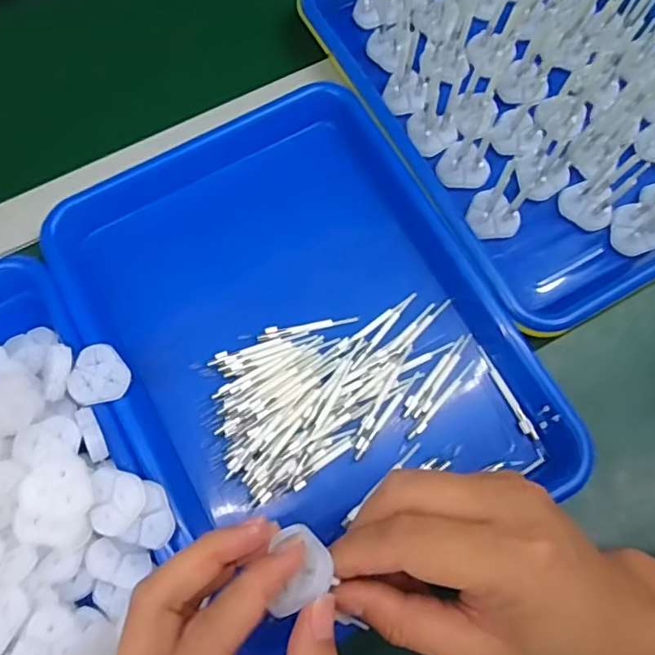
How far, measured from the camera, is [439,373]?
1.224ft

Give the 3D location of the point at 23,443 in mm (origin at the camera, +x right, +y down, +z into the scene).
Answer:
(-178, 68, 321)

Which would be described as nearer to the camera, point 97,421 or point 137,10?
point 97,421

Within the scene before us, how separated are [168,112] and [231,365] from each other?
500 mm

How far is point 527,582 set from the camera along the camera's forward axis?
8.39 inches

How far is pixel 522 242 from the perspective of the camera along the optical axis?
402mm

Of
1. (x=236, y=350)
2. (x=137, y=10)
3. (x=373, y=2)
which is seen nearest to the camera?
(x=236, y=350)

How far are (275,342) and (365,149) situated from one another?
0.510ft

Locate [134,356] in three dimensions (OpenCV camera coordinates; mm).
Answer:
(-134, 20, 382)

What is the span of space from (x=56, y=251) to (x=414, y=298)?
0.813ft

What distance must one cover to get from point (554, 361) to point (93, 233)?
33.6 cm

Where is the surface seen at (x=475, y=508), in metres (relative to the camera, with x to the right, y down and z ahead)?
(0.061, 0.075, 0.230)

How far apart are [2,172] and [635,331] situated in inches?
27.48

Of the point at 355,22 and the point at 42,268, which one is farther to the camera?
the point at 355,22

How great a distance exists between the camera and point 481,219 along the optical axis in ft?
1.27

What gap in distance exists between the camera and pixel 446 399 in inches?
14.53

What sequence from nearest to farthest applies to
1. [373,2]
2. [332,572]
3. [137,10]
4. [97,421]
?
1. [332,572]
2. [97,421]
3. [373,2]
4. [137,10]

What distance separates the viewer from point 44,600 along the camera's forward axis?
1.014 feet

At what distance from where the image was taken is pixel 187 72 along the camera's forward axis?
28.41 inches

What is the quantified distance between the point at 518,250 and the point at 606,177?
7.2cm

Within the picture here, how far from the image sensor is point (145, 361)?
1.254 ft

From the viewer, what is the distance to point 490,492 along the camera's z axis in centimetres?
23.8

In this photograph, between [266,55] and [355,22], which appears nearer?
[355,22]
